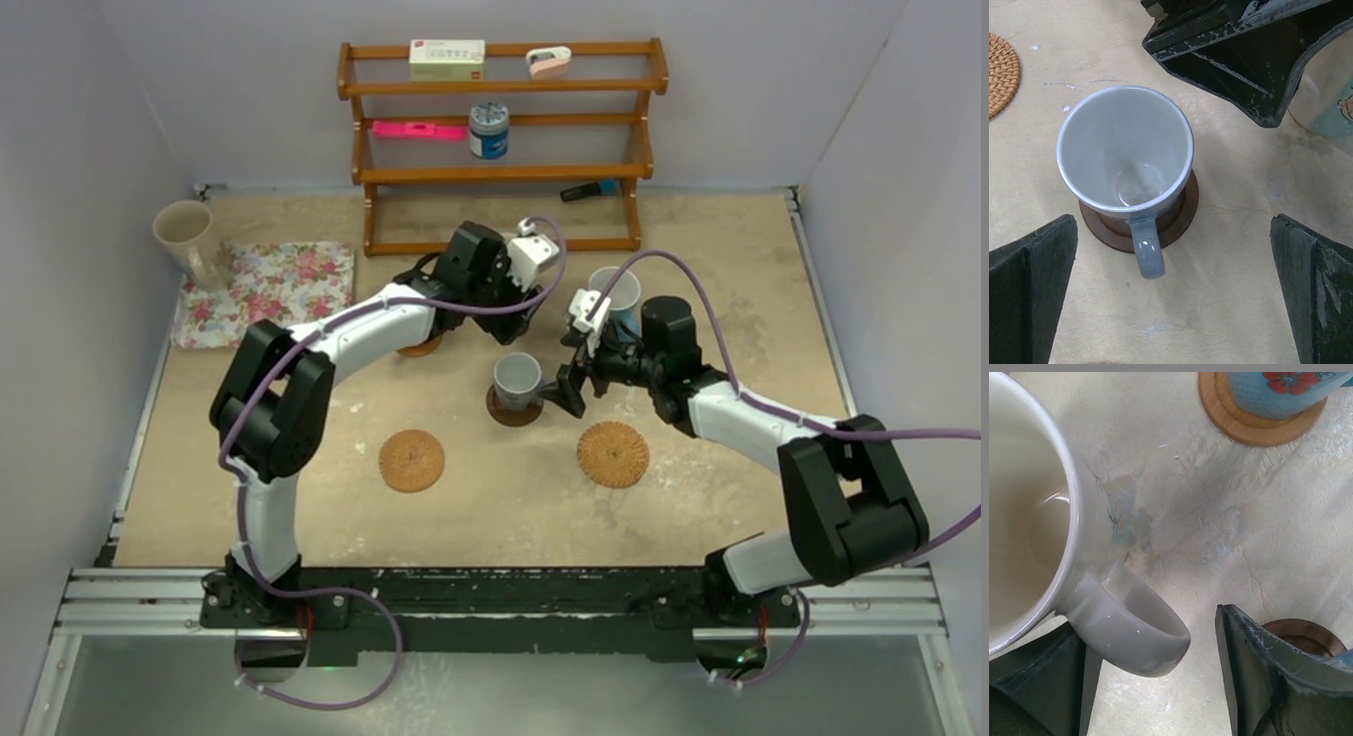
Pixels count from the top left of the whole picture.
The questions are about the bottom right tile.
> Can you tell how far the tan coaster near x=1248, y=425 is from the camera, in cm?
22.0 centimetres
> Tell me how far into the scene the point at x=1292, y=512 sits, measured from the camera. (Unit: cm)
22.5 centimetres
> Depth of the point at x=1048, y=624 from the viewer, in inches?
9.1 inches
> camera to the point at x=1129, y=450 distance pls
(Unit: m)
0.230 metres
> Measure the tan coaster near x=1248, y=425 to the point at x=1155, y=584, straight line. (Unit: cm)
12.6 centimetres
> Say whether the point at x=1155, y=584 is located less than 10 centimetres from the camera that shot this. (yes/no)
no
